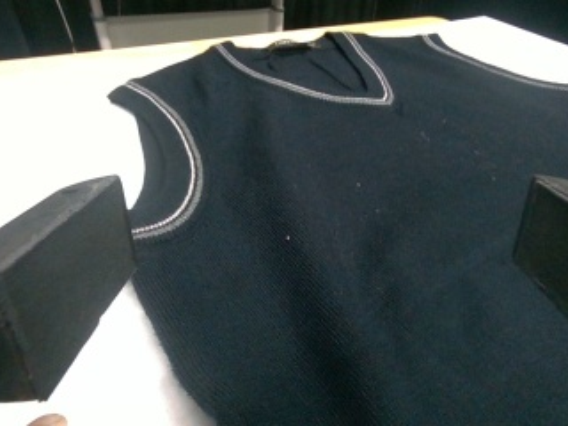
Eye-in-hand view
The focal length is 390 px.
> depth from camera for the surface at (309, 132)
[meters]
0.275 m.
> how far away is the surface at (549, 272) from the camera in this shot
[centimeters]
7.7 cm.
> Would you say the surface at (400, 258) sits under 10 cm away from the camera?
No.
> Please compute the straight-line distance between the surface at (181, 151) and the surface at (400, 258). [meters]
0.152 m.
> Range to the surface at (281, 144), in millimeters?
259 mm.
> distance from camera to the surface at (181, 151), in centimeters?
25.2 cm.
